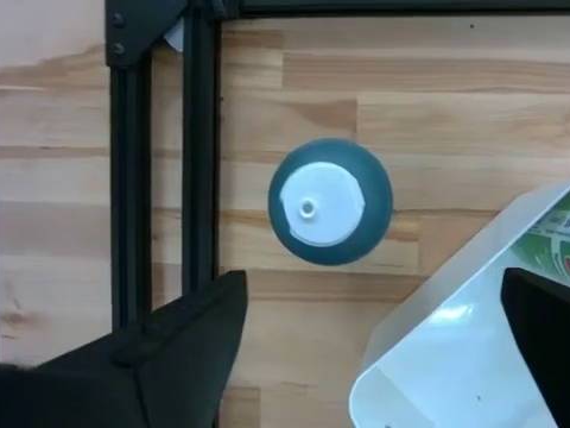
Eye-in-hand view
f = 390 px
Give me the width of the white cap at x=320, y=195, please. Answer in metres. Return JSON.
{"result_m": 0.026}
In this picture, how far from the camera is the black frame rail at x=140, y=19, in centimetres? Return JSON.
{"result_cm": 26.4}
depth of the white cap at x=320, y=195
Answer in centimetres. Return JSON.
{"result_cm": 12.5}
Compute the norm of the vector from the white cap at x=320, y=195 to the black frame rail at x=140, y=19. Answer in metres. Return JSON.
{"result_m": 0.232}
